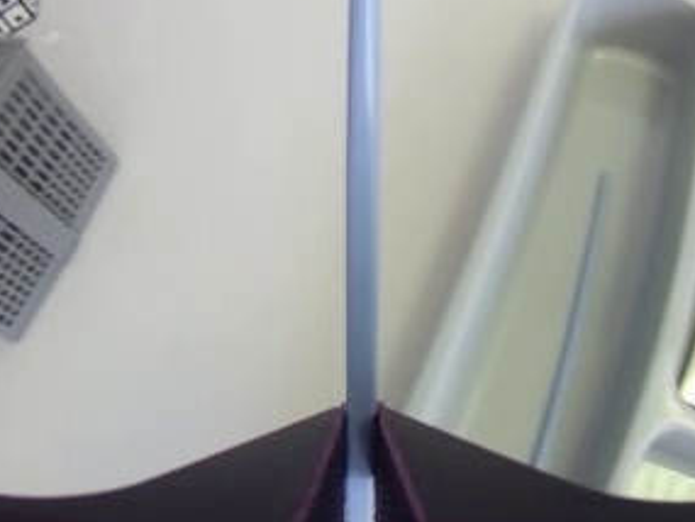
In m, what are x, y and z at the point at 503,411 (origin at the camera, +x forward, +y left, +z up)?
(0.234, -0.069, -0.067)

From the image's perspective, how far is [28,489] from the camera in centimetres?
26.5

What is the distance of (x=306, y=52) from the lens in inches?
14.15

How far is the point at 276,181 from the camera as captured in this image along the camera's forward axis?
31.6 cm

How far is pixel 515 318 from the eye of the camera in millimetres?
250

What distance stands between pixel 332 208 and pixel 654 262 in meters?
0.169

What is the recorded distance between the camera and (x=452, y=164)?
0.974 feet

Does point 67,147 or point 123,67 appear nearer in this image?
point 67,147

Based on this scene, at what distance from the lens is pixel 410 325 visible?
26.2 cm

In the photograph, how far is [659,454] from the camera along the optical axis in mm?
192

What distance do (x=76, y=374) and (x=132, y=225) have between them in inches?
3.83

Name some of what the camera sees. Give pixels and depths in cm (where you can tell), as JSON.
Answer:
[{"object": "tray", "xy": [588, 303], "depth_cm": 24.6}, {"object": "stick", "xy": [359, 154]}]

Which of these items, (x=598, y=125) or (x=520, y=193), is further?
(x=598, y=125)

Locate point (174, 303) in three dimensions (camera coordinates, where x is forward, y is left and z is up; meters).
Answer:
(0.295, 0.095, -0.023)

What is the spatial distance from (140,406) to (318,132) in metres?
0.186

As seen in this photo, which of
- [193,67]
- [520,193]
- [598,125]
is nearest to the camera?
[520,193]

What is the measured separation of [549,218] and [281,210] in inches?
5.68

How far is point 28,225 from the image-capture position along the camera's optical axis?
0.280 meters
